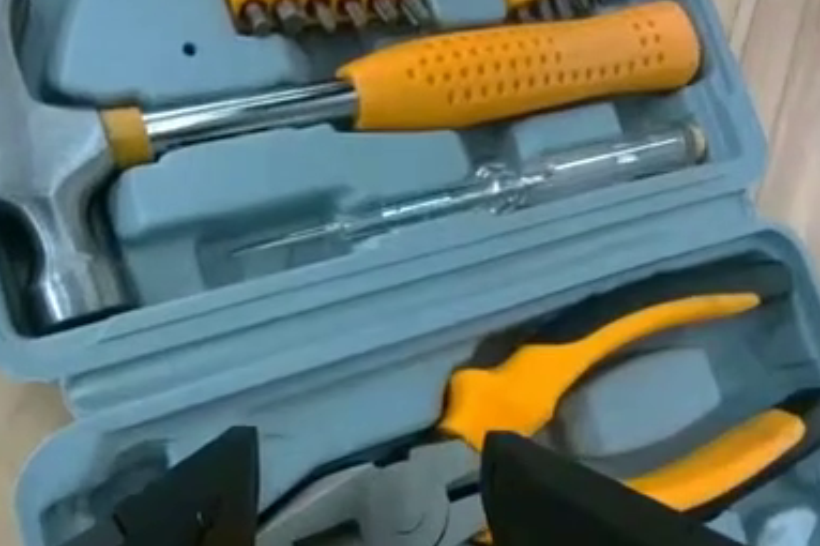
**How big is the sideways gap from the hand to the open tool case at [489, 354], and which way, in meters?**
Right 0.028 meters

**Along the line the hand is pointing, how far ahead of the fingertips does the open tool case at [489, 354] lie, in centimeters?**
4.9 centimeters

